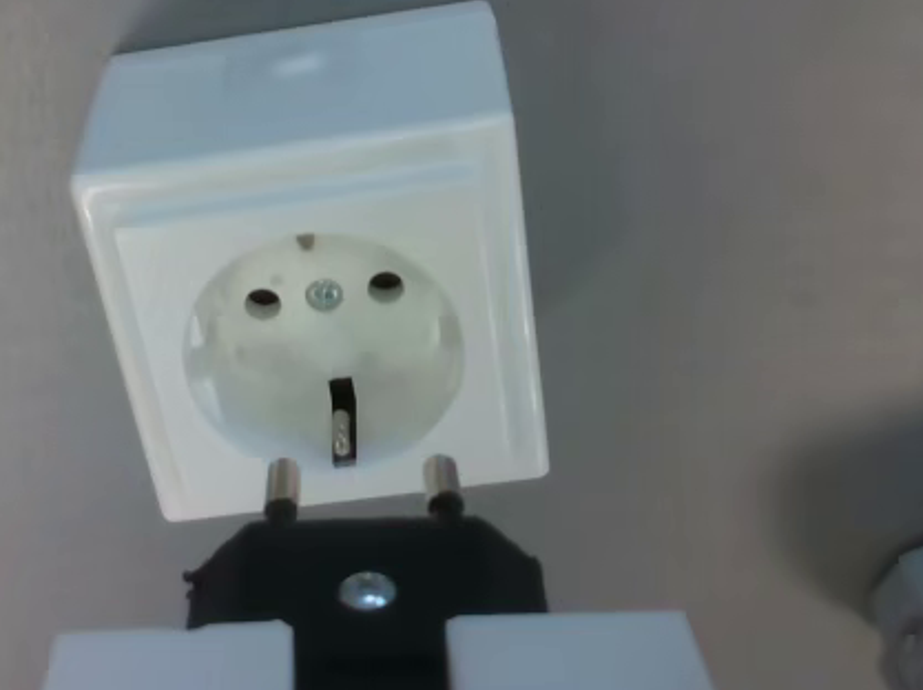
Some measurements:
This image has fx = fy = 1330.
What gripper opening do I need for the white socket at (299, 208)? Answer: About 5.9 centimetres.
